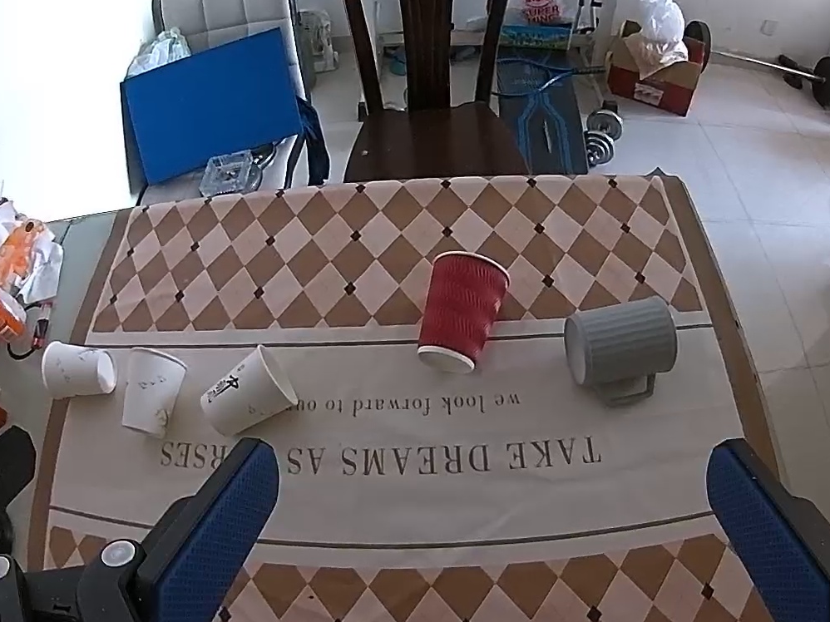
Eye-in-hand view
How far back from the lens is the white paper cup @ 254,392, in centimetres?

47.5 centimetres

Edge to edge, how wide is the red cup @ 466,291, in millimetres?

75 millimetres

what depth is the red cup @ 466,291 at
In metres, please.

0.542 metres

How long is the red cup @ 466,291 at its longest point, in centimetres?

12.8 centimetres

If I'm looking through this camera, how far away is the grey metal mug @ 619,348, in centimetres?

50.9 centimetres

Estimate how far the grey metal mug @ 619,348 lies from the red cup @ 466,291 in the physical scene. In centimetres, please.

17.0 centimetres

